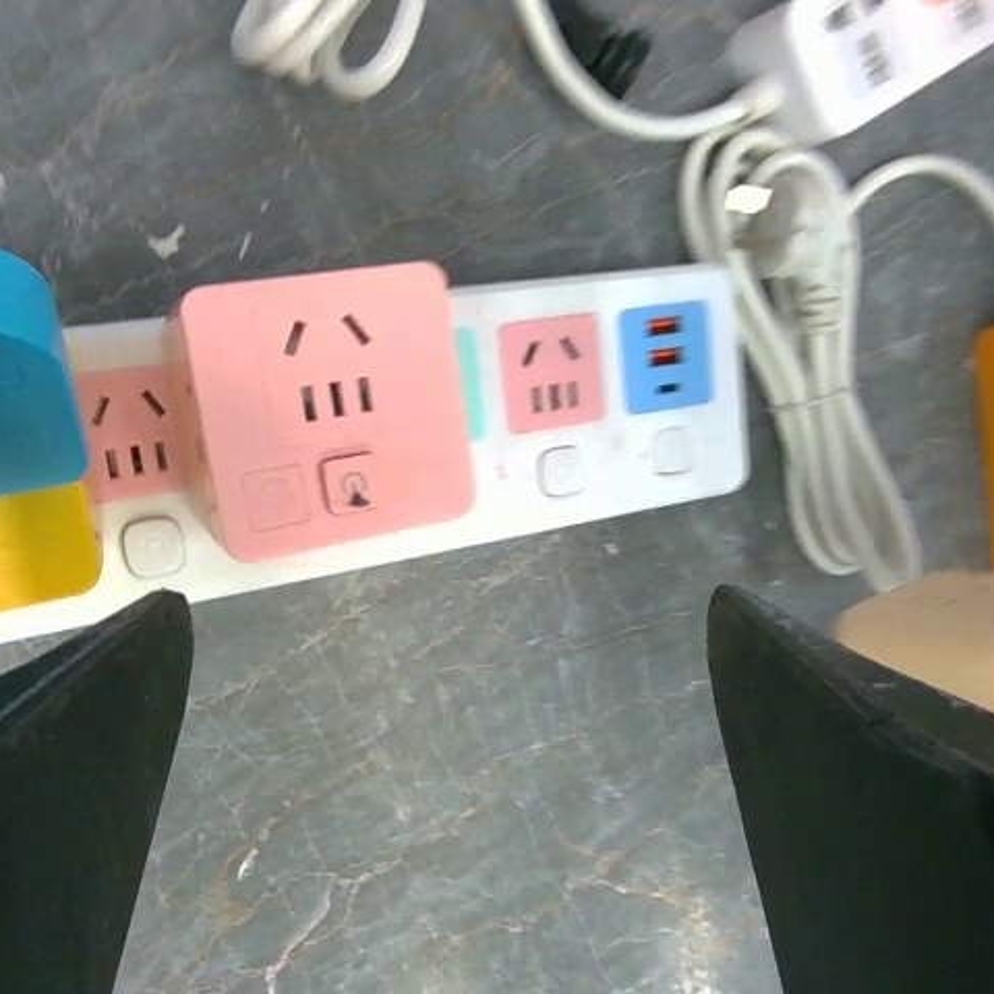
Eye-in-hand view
**To approach the white power strip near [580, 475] from its side facing toward the gripper, should you come in from the right or left, in the camera's view?**
Left

**If you had to nudge the white power strip into the gripper's reach, which direction, right or left, in the camera frame would you nudge it?**
Left

